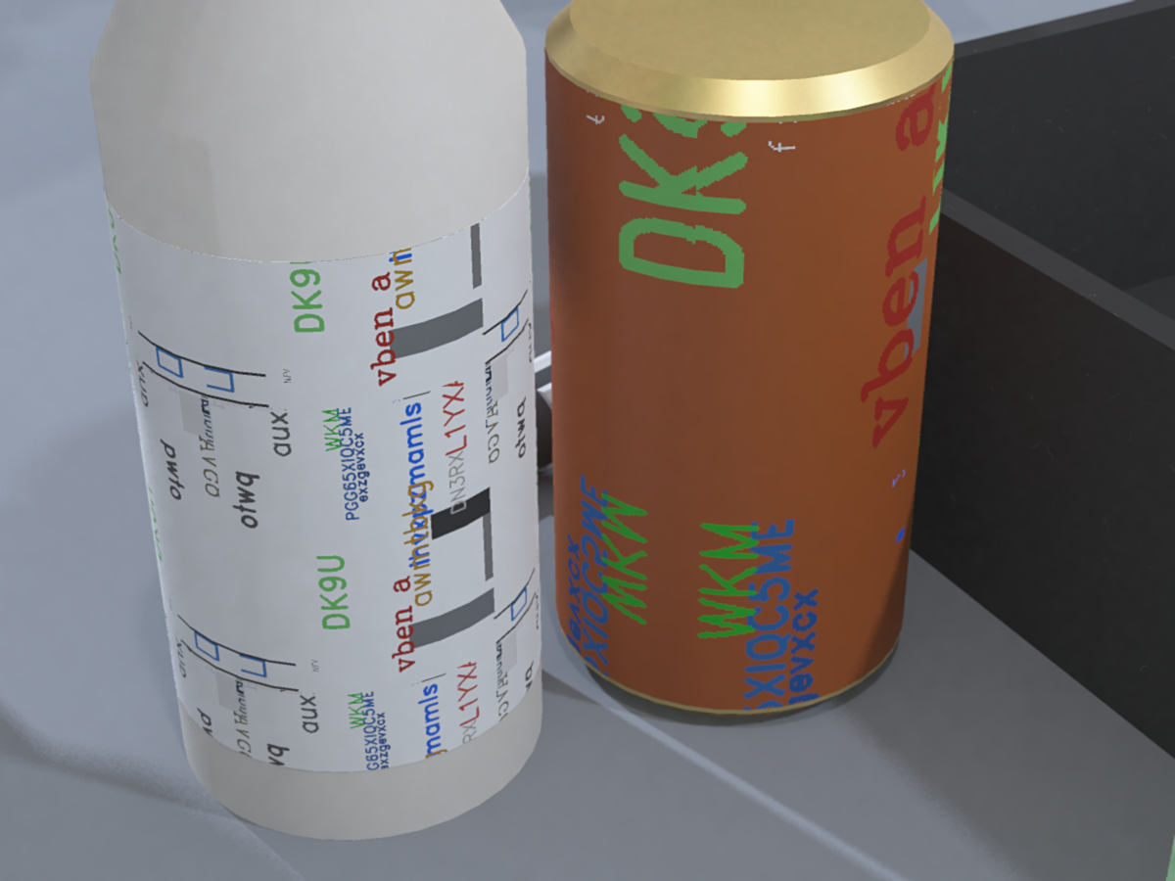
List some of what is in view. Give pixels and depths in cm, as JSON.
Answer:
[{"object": "can", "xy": [739, 337], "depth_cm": 32.9}]

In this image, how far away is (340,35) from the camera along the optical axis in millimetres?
282

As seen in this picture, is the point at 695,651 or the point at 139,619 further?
the point at 139,619

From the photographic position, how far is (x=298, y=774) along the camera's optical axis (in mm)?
342

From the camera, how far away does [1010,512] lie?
387 millimetres

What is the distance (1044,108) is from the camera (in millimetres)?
465

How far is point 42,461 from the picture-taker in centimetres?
45.1

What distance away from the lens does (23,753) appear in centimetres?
36.8

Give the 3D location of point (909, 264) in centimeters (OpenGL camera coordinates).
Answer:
(5.2, 2.8, -33.6)

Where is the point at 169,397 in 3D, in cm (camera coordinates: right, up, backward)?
(-6.3, 0.6, -31.3)

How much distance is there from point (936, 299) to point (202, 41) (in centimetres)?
16.0

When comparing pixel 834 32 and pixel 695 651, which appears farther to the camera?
pixel 695 651

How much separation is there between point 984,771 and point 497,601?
0.303 feet

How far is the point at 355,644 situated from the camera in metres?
0.327

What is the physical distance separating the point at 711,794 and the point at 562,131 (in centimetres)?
11.6

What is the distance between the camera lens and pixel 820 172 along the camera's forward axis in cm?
31.6

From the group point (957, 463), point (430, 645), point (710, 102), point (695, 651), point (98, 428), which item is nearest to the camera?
point (710, 102)

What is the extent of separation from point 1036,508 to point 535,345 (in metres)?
0.152
